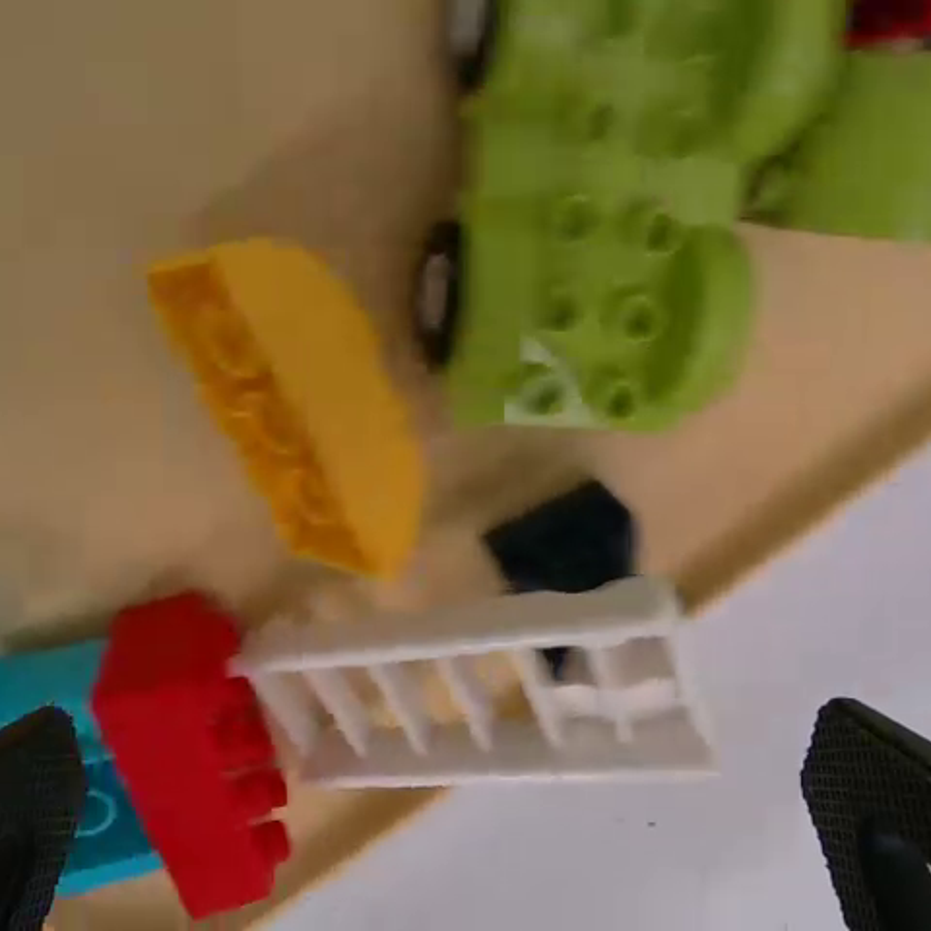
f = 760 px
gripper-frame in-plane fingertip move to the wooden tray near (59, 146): 71 millimetres left, 66 millimetres up
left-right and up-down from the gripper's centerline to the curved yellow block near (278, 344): 30 millimetres left, 34 millimetres up
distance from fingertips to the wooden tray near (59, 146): 127 millimetres
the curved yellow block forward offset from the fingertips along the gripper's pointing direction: 62 millimetres
